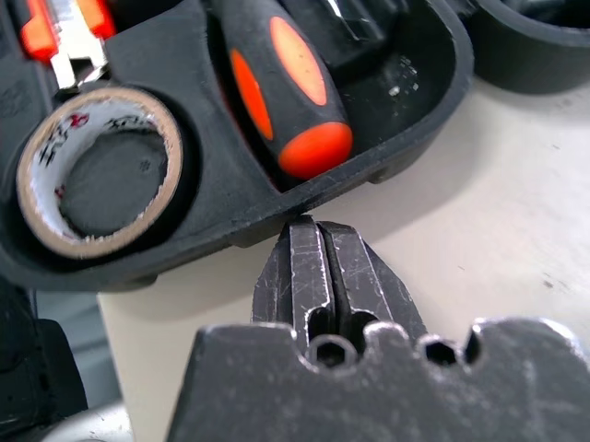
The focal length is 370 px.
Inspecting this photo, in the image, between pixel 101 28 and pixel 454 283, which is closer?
pixel 454 283

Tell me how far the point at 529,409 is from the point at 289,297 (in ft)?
0.120

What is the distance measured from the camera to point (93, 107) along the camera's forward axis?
117 mm

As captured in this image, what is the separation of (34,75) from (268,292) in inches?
4.84

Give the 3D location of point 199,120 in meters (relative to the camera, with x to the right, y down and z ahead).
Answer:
(-0.028, -0.030, 0.114)

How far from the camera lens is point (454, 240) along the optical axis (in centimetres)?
11.2

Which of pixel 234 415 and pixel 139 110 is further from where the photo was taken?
pixel 139 110

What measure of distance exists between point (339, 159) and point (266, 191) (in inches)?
0.89

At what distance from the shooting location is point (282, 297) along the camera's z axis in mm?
66

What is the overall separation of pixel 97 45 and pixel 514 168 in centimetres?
15.0

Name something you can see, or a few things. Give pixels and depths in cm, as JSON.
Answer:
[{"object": "tape roll", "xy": [55, 157], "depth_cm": 11.6}]

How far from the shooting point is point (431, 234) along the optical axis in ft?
0.372

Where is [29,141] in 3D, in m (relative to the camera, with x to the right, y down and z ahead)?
(-0.083, -0.024, 0.115)

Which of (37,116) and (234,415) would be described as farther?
(37,116)

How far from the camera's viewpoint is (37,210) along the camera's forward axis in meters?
0.108

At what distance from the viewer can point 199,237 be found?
9.9 centimetres

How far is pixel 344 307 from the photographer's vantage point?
0.063m

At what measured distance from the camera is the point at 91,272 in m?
0.100
